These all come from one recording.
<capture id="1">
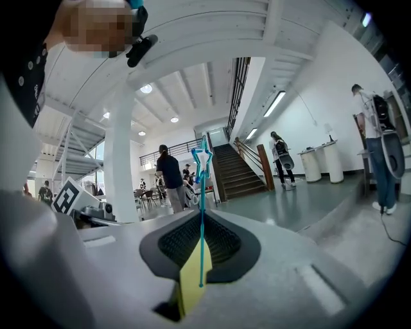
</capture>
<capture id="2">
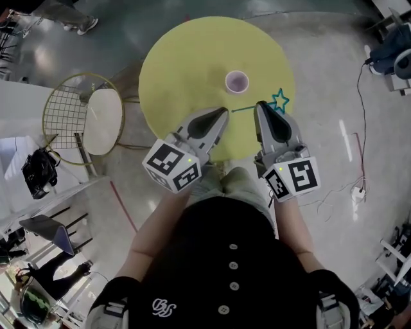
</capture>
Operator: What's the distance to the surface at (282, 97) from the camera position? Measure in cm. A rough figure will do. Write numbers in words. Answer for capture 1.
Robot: Two hundred fourteen centimetres
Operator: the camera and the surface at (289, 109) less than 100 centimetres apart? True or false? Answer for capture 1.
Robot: False
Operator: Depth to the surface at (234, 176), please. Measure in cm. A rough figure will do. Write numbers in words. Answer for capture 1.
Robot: Three hundred twenty-one centimetres
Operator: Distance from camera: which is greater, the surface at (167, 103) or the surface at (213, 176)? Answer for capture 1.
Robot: The surface at (167, 103)
